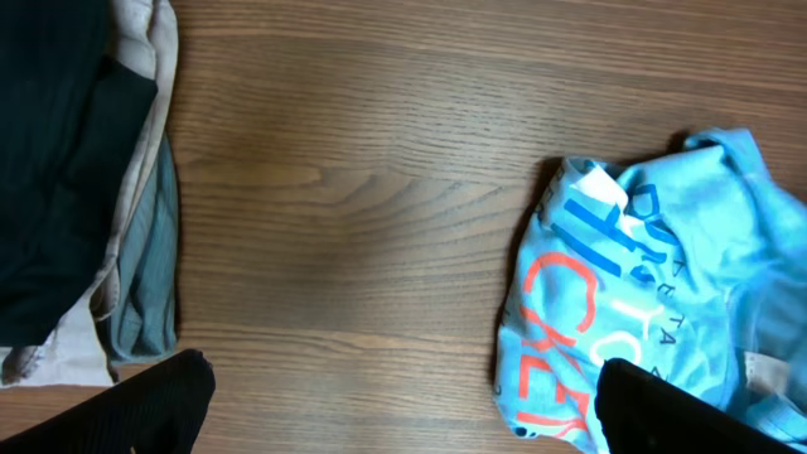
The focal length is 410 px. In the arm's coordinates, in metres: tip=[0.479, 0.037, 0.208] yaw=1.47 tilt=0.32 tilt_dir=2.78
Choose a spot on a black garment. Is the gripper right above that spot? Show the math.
Black garment: pixel (77, 100)
Going straight down, the gripper lands at: (378, 231)
Error right in the picture ≈ -0.133 m
Error up in the picture ≈ 0.075 m
Picture right, in the arm's axes = (cos(yaw), sin(yaw)) = (cos(1.47), sin(1.47)) = (0.101, 0.995)
Picture up, in the arm's axes = (-sin(yaw), cos(yaw)) = (-0.995, 0.101)
Move = error right × picture right + error up × picture up = -0.133 × (0.101, 0.995) + 0.075 × (-0.995, 0.101) = (-0.088, -0.125) m
New position = tip + move = (0.479, 0.037) + (-0.088, -0.125) = (0.391, -0.088) m
Length of the move = √((-0.088)² + (-0.125)²) = 0.153 m
Lined up (within 0.02 m)? 0.153 ≥ 0.02, so no
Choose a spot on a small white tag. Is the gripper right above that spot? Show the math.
Small white tag: pixel (766, 370)
Going straight down, the gripper lands at: (378, 231)
Error right in the picture ≈ 0.293 m
Error up in the picture ≈ -0.102 m
Picture right, in the arm's axes = (cos(yaw), sin(yaw)) = (cos(1.47), sin(1.47)) = (0.101, 0.995)
Picture up, in the arm's axes = (-sin(yaw), cos(yaw)) = (-0.995, 0.101)
Move = error right × picture right + error up × picture up = 0.293 × (0.101, 0.995) + (-0.102) × (-0.995, 0.101) = (0.131, 0.281) m
New position = tip + move = (0.479, 0.037) + (0.131, 0.281) = (0.610, 0.318) m
Length of the move = √(0.131² + 0.281²) = 0.310 m
Lined up (within 0.02 m)? 0.310 ≥ 0.02, so no
